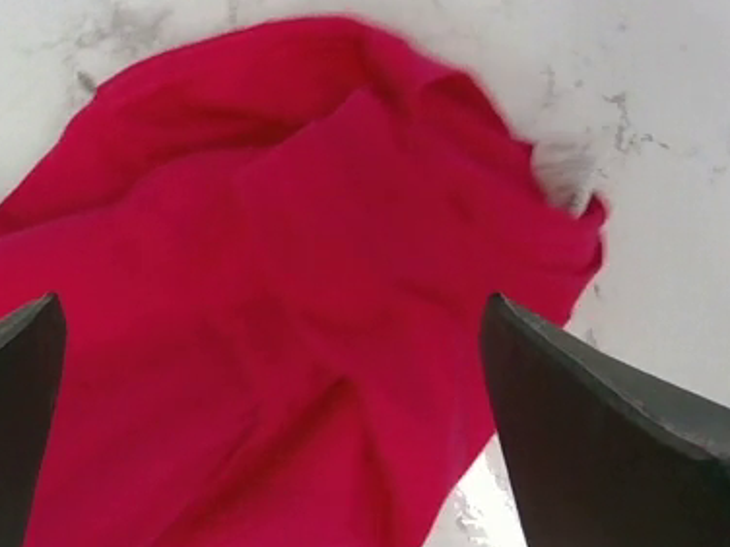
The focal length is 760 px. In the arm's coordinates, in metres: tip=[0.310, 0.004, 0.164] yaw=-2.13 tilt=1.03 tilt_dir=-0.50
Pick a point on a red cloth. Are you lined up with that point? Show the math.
Red cloth: pixel (276, 222)
Going straight down, the gripper lands at: (307, 325)
Offset right in the picture ≈ -0.010 m
Offset up in the picture ≈ 0.037 m
Picture right, in the arm's axes = (cos(yaw), sin(yaw)) = (cos(-2.13), sin(-2.13)) = (-0.531, -0.848)
Picture up, in the arm's axes = (-sin(yaw), cos(yaw)) = (0.848, -0.531)
Move = offset right × picture right + offset up × picture up = -0.010 × (-0.531, -0.848) + 0.037 × (0.848, -0.531) = (0.037, -0.011) m
Target = tip + move = (0.310, 0.004) + (0.037, -0.011) = (0.347, -0.007) m
Length of the move = √(0.037² + (-0.011)²) = 0.039 m
Lined up (within 0.02 m)? 0.039 ≥ 0.02, so no
